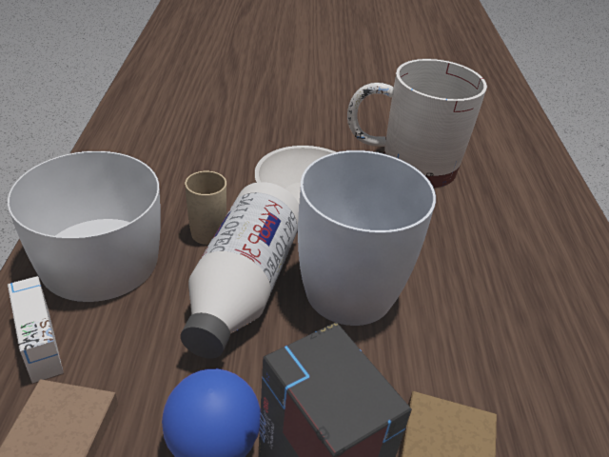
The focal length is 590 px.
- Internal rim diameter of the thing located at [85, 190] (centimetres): 10.2 centimeters
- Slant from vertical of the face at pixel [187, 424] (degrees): 46°
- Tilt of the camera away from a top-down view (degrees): 50°
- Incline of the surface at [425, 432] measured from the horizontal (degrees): 0°
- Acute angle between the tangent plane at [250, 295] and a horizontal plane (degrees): 61°
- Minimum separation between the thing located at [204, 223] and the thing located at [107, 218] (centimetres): 2.3 centimeters
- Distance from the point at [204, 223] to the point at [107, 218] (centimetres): 9.1 centimeters
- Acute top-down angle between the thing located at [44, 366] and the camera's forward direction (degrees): 31°
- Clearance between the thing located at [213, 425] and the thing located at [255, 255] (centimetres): 2.3 centimeters
